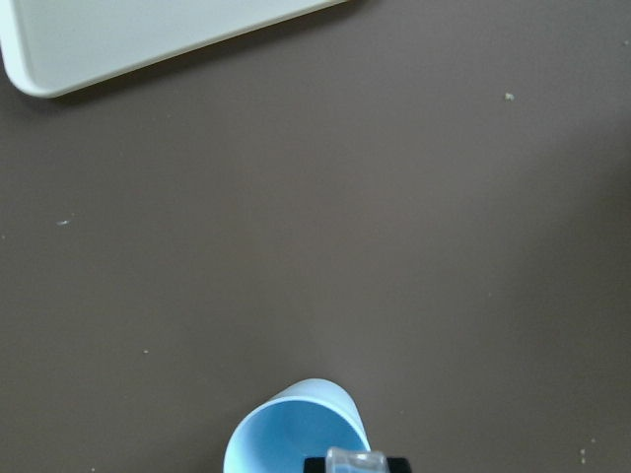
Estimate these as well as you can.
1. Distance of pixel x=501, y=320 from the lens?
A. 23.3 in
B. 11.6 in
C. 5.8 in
B
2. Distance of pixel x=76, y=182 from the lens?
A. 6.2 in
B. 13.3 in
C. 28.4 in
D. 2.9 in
B
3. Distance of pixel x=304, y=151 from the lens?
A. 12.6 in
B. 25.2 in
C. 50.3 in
A
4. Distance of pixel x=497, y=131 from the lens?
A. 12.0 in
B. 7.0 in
A
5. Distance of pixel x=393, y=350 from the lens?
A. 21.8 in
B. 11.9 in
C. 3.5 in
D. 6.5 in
B
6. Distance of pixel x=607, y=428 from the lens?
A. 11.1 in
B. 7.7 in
A
